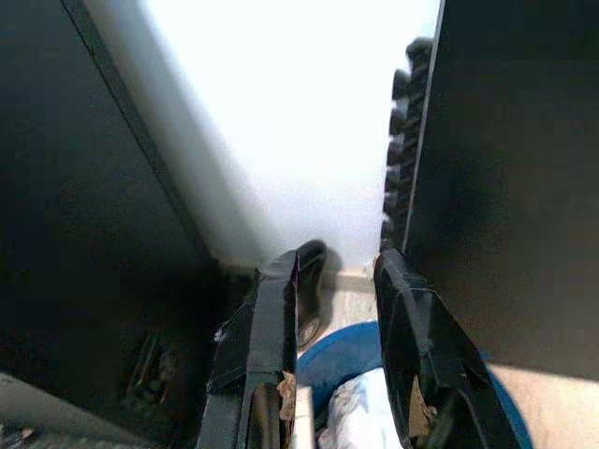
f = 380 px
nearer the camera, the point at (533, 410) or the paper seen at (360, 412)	The paper seen at (360, 412).
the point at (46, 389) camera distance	36.8 centimetres.
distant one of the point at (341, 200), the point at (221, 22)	The point at (341, 200).
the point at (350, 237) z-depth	75.5 centimetres.
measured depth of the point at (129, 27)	48.1 centimetres.
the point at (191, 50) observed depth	49.2 centimetres.
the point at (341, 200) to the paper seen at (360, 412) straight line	33.9 centimetres.
